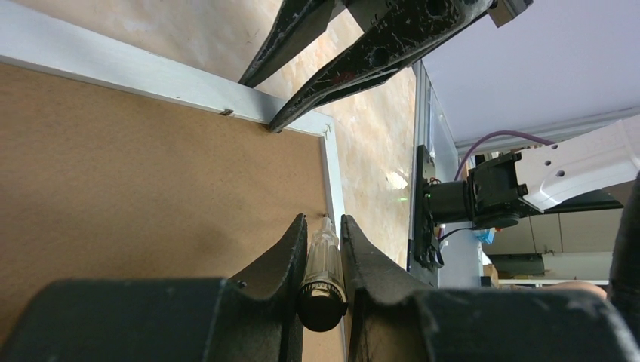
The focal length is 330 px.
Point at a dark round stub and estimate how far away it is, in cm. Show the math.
Pixel: (321, 308)
Edge pixels: (310, 283), (329, 329)
Size in the image = √((329 - 310)² + (329 - 283)²) = 50 px
True size ≈ 1.3 cm
Depth = focal length · true size / size in the image = 330 · 1.3 / 50 = 8.6 cm
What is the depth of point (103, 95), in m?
0.12
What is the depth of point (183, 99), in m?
0.14
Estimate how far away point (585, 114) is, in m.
0.69
